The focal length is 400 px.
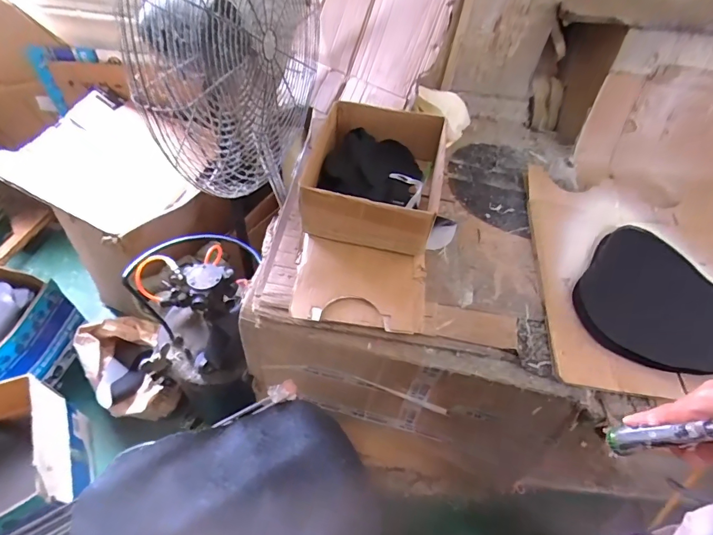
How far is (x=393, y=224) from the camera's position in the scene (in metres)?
0.790

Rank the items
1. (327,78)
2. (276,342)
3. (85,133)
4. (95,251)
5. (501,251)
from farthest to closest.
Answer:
(85,133) → (95,251) → (327,78) → (501,251) → (276,342)

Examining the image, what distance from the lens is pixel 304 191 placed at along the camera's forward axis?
2.576 feet

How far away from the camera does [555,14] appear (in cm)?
112.2

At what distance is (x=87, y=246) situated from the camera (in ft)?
4.533

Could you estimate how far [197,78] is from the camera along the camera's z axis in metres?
0.837

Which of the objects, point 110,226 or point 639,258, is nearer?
point 639,258

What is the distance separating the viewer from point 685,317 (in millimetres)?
939

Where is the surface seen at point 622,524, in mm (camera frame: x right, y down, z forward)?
(789, 762, 1190)

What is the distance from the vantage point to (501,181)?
3.662 feet

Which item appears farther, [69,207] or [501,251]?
[69,207]

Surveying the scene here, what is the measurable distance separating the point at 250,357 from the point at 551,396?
0.624 m

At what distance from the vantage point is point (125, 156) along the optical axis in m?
1.615

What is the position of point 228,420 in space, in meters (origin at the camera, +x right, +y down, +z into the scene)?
(-0.181, 0.218, 0.569)

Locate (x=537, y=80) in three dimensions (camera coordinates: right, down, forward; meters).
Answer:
(0.585, -0.604, 1.294)

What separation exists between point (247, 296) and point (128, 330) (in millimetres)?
751

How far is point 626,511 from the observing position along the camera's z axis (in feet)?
3.887

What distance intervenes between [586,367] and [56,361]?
66.18 inches

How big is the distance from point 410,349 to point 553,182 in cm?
67.5

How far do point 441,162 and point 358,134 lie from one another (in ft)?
0.767

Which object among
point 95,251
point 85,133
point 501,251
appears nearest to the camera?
point 501,251

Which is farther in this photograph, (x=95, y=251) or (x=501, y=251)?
(x=95, y=251)

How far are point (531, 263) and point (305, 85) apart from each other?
777mm
